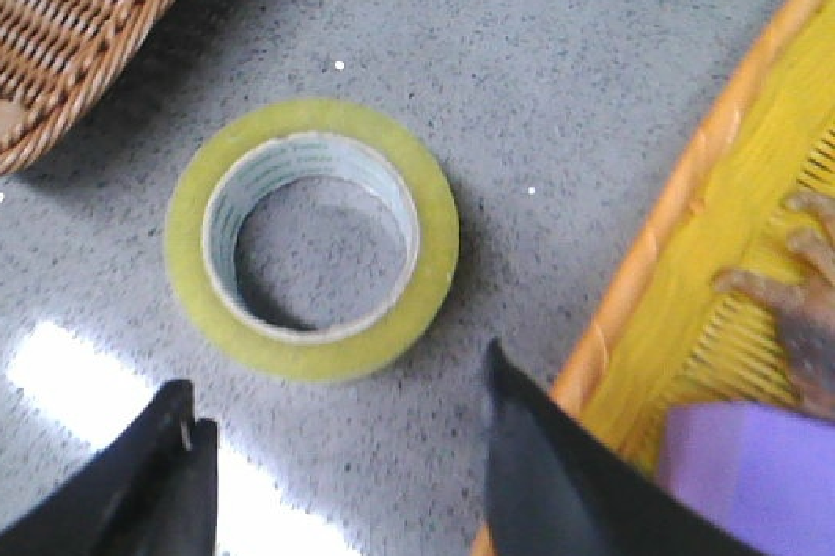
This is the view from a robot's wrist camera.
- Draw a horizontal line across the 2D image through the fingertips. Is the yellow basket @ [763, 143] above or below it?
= Above
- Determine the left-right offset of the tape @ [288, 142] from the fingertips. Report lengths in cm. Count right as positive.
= -2.0
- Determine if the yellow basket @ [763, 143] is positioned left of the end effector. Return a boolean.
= False
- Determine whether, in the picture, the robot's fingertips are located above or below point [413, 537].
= Above
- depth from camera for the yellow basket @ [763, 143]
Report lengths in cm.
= 29.3
